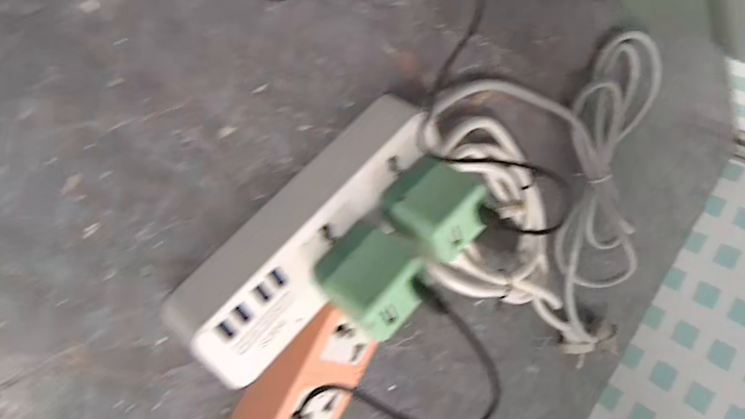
Can you estimate how wide the green adapter near [432, 205] actually is? No need to be exact. Tell me briefly.
Answer: I'd say 5 cm.
What distance is the white power strip near [246, 302] from the camera at? No need to be exact. Tell me briefly.
Answer: It's 29 cm away.
If I'm looking through this camera, how far away is the green adapter near [432, 205]? No need to be exact. Tell me briefly.
Answer: Around 32 cm.
